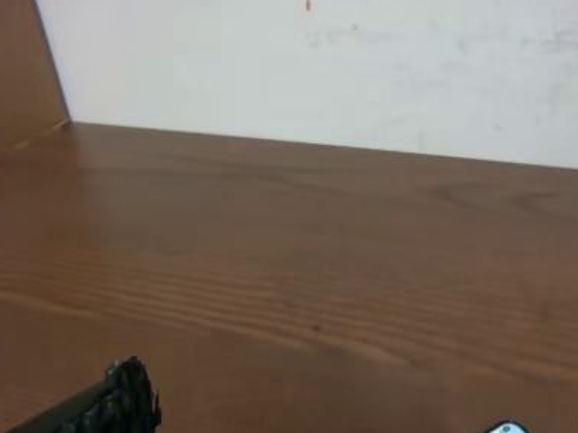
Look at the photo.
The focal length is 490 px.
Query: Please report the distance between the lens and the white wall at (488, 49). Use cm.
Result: 51.6 cm
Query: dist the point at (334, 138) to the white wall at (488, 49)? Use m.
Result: 0.212 m
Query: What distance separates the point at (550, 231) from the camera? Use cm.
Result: 43.2 cm
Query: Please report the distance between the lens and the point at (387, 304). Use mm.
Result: 362 mm
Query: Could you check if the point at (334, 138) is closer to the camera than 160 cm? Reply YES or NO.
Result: YES
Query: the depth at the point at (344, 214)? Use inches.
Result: 18.9 in
